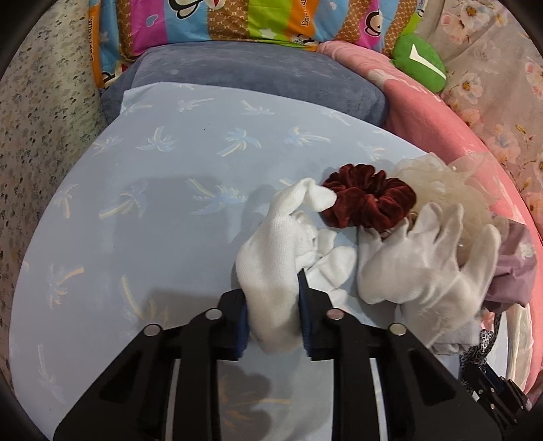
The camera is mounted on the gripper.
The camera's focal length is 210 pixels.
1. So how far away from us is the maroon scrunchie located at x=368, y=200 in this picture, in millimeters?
Roughly 139 mm from the viewpoint.
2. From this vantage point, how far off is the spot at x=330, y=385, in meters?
The depth is 0.102 m.
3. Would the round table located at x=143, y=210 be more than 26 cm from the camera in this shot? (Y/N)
N
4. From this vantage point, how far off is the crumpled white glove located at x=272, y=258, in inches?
I'd estimate 4.0 in.
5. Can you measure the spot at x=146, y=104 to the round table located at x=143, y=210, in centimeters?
20.2 cm
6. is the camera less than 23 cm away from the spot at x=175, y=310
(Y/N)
Y
